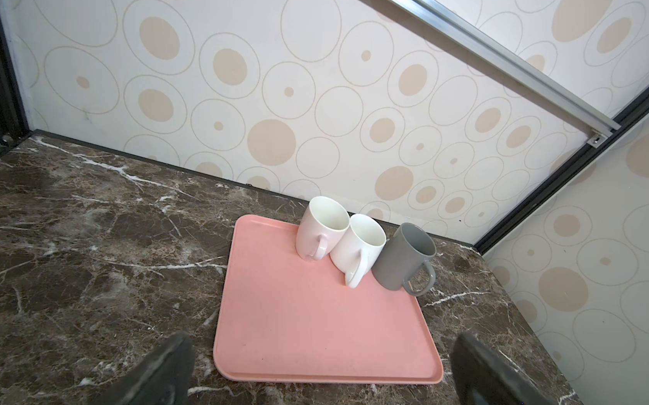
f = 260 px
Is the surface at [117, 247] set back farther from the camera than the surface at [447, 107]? No.
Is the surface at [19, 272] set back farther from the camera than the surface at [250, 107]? No.
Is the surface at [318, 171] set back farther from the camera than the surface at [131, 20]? Yes.
